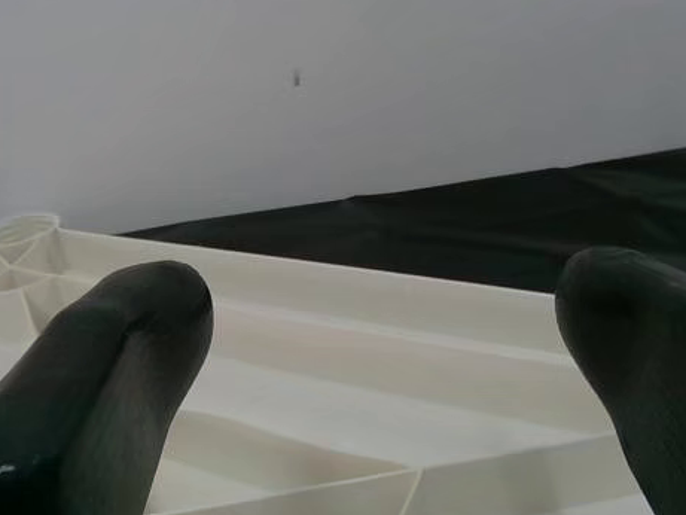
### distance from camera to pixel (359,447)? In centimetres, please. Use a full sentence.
The picture puts pixel (359,447) at a depth of 24.1 cm.

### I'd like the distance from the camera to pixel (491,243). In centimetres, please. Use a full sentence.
Pixel (491,243) is at a depth of 40.7 cm.

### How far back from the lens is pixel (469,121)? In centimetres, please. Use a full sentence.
The distance between the lens and pixel (469,121) is 50.0 cm.

